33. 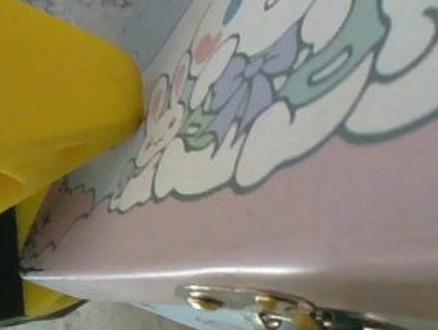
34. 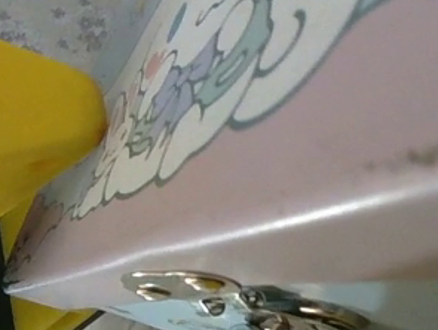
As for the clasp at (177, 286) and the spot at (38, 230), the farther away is the spot at (38, 230).
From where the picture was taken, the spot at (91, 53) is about 71.6 centimetres away.
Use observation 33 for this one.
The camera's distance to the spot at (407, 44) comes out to 4.6 centimetres.
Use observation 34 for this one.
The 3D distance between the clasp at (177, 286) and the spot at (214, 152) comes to 2.2 centimetres.
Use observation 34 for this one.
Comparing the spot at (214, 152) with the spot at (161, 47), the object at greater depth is the spot at (161, 47).
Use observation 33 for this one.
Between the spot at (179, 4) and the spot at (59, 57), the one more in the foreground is the spot at (59, 57).
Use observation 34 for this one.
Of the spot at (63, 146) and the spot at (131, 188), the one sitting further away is the spot at (63, 146).
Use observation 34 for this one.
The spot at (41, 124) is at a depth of 11.0 centimetres.
